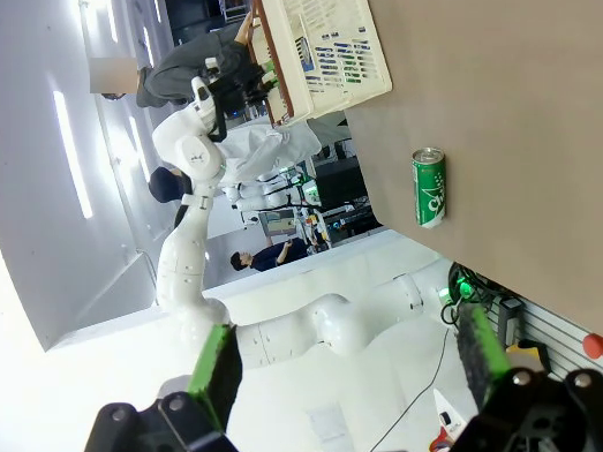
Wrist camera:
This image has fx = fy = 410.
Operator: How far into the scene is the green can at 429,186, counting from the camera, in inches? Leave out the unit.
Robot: 26.3
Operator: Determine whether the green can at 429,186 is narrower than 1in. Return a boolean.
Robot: false
